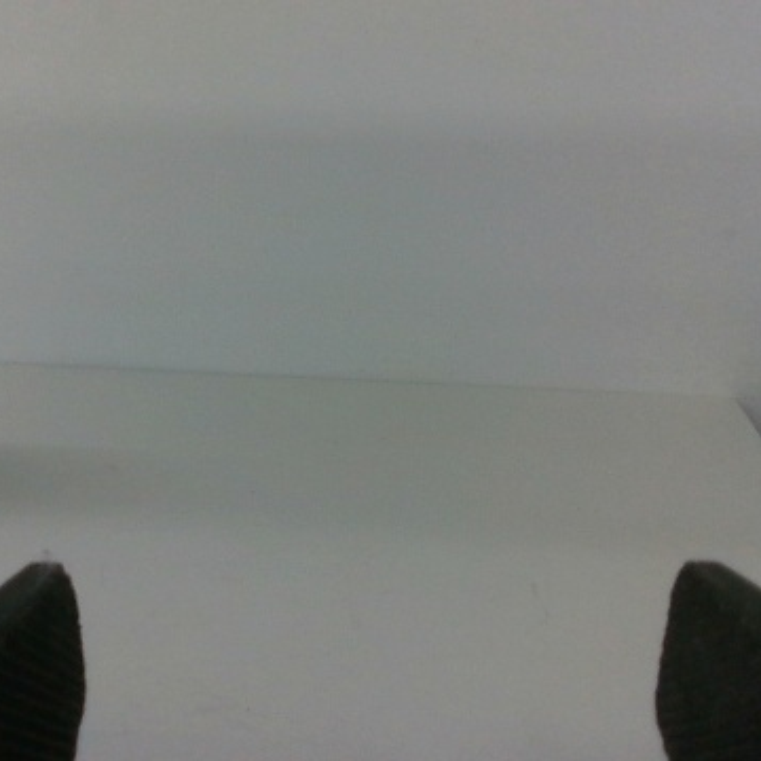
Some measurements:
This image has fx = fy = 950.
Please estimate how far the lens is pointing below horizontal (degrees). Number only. 23
